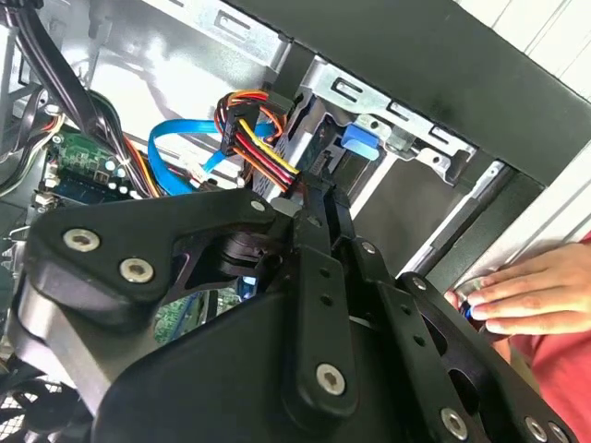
Prompt: how about the spot at pixel (40, 198), is it farther than 200 mm from the camera
A: Yes B: No
Response: A

Prompt: The spot at pixel (144, 182) or the spot at pixel (461, 192): which one is farther away from the camera?
A: the spot at pixel (144, 182) B: the spot at pixel (461, 192)
Response: A

Prompt: Is the spot at pixel (573, 400) nearer to the point the photo was taken from than the spot at pixel (270, 59)?
A: No B: Yes
Response: A

Prompt: Please report the distance between the lens and the spot at pixel (283, 361).
A: 71 mm B: 140 mm
Response: A

Prompt: depth of the spot at pixel (421, 100)
A: 199 mm B: 68 mm C: 139 mm D: 97 mm
Response: C

